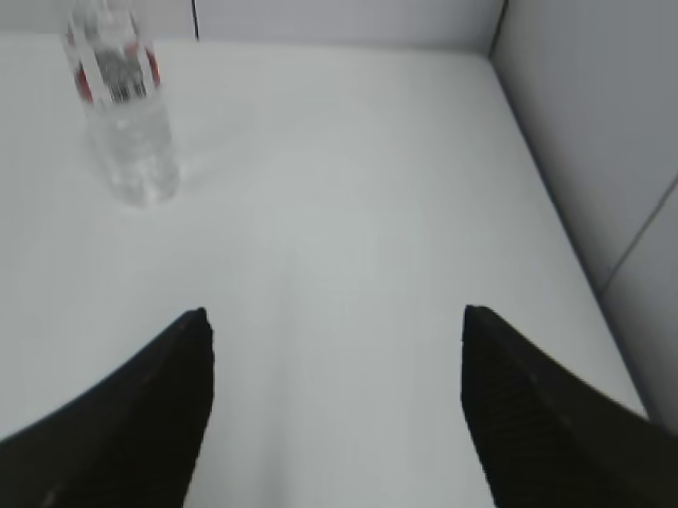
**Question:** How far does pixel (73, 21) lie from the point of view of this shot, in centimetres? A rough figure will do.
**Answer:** 36 cm.

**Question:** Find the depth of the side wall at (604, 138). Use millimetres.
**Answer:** 505 mm.

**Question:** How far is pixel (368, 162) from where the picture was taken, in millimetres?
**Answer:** 535 mm.

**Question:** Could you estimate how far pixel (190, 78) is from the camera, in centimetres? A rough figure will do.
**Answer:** 60 cm.

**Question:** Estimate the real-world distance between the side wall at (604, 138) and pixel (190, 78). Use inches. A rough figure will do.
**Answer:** 17 in.

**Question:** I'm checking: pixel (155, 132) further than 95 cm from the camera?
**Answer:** No.

